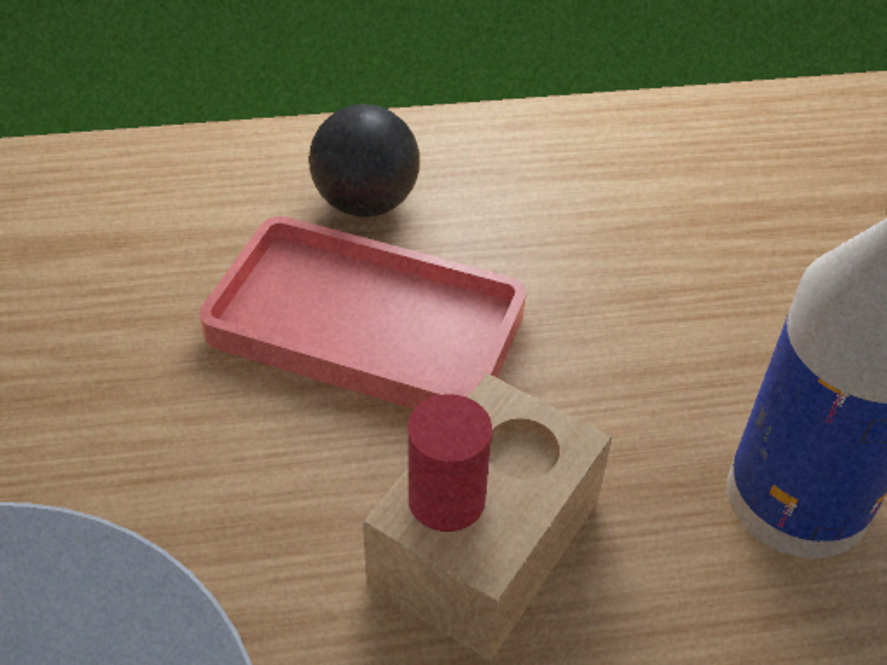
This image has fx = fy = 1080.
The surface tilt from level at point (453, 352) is 0°.
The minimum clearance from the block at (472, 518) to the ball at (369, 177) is 0.16 meters.
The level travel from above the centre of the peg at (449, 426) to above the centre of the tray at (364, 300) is 0.16 meters.
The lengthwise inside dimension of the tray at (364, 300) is 0.15 meters.
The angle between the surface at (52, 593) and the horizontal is 73°.
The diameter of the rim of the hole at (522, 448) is 0.03 meters.
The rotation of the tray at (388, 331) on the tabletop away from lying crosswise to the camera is 20°.
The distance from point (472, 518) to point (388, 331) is 0.17 meters.
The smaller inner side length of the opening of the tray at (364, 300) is 0.08 meters.
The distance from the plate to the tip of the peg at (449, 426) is 0.05 meters.
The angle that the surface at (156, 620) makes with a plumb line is 16°.
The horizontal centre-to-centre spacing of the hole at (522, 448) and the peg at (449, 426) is 0.04 meters.
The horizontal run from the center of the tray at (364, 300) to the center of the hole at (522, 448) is 0.15 meters.
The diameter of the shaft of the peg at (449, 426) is 0.03 meters.
